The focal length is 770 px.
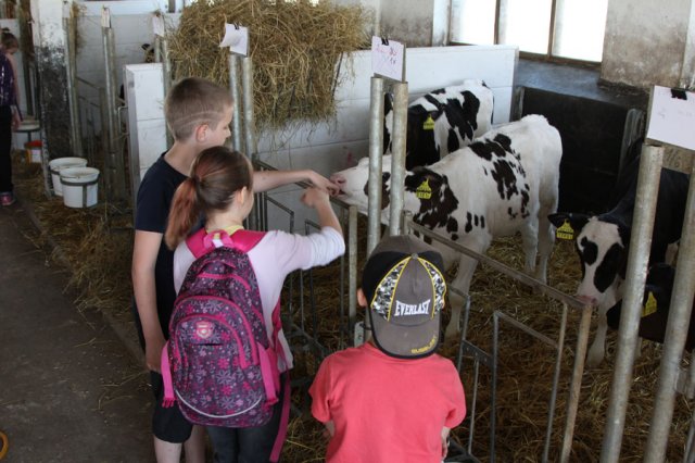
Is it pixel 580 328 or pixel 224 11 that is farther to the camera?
pixel 224 11

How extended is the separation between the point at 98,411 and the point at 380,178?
1.95 meters

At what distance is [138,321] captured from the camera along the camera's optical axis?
2.75 m

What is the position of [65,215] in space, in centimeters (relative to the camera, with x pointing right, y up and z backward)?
(-240, 13, -659)

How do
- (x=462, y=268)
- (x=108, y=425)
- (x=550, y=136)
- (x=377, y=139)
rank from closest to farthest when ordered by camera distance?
(x=377, y=139)
(x=108, y=425)
(x=462, y=268)
(x=550, y=136)

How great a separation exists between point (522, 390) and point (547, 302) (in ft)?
4.06

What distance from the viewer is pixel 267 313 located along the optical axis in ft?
7.89

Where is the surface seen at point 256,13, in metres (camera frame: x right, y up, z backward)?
(-0.59, 1.42, -5.04)

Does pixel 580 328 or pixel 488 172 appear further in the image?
pixel 488 172

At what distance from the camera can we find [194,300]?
2168mm

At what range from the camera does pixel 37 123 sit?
8.14 meters

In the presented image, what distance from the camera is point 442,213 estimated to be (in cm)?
455

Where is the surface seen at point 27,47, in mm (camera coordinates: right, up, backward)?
(-3604, 2075, -8719)

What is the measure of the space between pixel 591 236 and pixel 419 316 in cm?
243

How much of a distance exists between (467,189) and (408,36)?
5458mm

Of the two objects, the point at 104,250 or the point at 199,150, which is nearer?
the point at 199,150

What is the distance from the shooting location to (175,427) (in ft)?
8.66

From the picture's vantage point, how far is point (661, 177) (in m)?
4.79

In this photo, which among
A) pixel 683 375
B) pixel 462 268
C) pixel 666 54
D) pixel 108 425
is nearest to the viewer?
pixel 683 375

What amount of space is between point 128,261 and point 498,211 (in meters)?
2.61

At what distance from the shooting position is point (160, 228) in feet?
8.05

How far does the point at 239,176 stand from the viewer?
2.26 metres

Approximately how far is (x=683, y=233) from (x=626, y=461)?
68.1 inches
